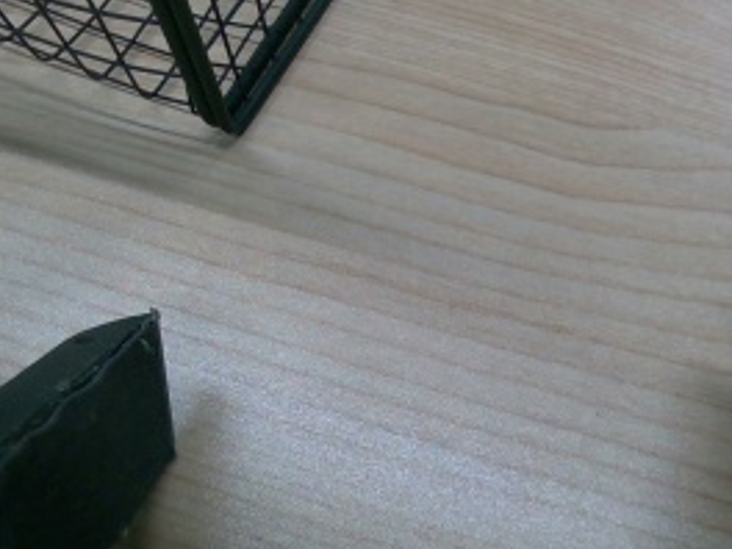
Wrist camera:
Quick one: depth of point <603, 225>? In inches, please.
From the lens, point <603, 225> is about 4.4 inches away.
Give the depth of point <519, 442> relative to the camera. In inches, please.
The distance between the lens and point <519, 442> is 3.7 inches.
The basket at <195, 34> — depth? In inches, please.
Relative to the camera, the basket at <195, 34> sits at a depth of 4.1 inches.
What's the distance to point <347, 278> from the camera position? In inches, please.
The camera is separated from point <347, 278> by 4.3 inches.
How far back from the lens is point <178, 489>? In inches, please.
From the lens, point <178, 489> is about 3.7 inches away.
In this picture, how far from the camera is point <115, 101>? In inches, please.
The z-distance from the camera to point <115, 101> is 5.3 inches.
